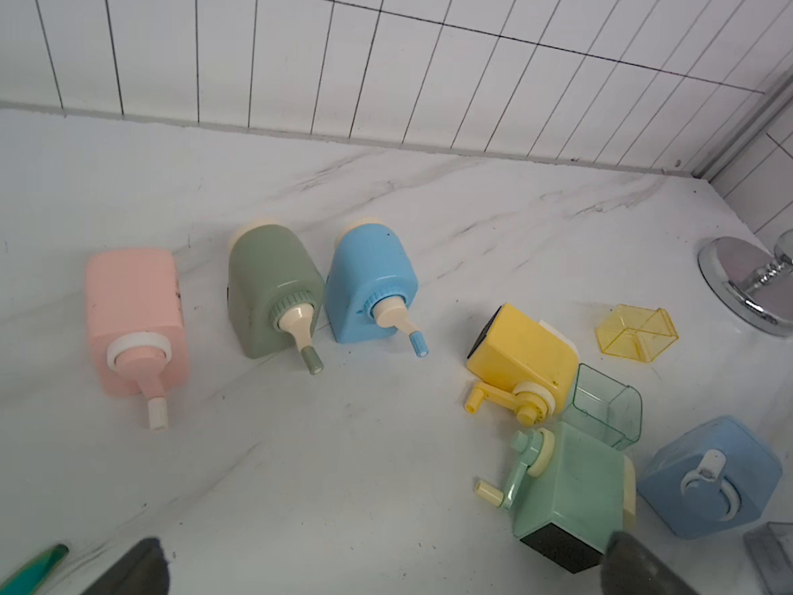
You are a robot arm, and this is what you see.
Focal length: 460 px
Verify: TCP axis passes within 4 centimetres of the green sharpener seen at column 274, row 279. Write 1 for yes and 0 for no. 0
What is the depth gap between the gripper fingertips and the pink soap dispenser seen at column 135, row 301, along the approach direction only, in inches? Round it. 7 inches or so.
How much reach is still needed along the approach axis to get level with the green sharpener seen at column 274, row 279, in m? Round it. Roughly 0.22 metres ahead of the tips.
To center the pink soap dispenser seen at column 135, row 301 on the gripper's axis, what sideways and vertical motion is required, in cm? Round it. Move the gripper 14 centimetres to the left and 4 centimetres down.
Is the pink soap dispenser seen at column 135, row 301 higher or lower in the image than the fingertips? The pink soap dispenser seen at column 135, row 301 is higher in the image.
